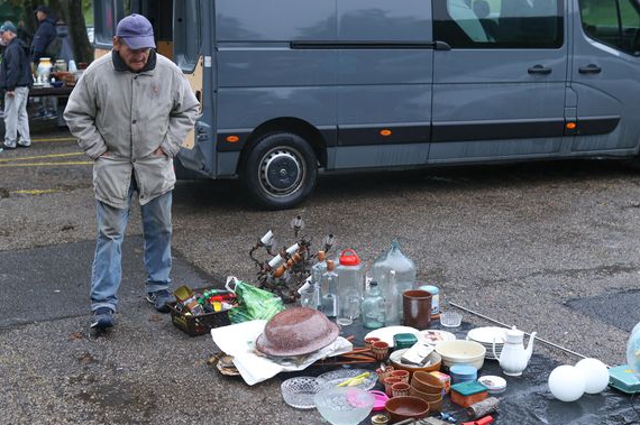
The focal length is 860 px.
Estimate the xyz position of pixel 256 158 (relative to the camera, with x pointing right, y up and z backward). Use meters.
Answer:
(-0.63, 0.53, -8.51)

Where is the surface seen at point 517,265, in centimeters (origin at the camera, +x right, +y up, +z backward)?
(156, -42, -681)

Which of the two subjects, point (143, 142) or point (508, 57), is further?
point (508, 57)

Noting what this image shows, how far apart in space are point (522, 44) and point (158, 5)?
404 centimetres

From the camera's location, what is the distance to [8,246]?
7.48 meters

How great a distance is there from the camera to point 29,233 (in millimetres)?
7922

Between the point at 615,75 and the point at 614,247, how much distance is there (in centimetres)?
334

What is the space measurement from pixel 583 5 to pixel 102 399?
755 centimetres

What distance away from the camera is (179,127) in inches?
219

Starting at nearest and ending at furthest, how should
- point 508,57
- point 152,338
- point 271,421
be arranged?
point 271,421
point 152,338
point 508,57

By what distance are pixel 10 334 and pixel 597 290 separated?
4016 millimetres

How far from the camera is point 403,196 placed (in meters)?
9.41

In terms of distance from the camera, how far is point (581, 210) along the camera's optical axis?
8765 mm

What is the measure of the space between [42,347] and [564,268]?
12.9 ft

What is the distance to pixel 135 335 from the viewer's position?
5.33m

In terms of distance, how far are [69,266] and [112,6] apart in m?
4.41

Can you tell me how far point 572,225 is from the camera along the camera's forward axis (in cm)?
810

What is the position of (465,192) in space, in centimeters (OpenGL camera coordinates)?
(163, 23, -964)

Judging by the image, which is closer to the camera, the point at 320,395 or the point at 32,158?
the point at 320,395

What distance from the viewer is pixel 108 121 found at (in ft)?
17.5

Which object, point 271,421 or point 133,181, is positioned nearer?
point 271,421

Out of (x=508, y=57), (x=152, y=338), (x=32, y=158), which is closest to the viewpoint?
(x=152, y=338)

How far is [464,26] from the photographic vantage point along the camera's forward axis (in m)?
9.15
